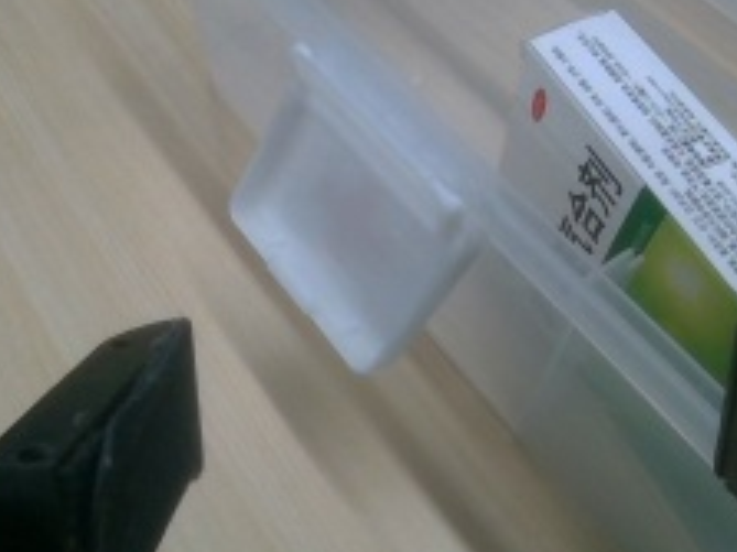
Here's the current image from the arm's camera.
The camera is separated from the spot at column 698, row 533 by 0.166 m.
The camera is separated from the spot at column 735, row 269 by 0.146 m.
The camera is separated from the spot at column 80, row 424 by 0.071 m.
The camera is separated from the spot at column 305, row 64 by 0.175 m.
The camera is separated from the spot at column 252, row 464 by 0.226 m.
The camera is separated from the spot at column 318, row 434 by 0.230 m.
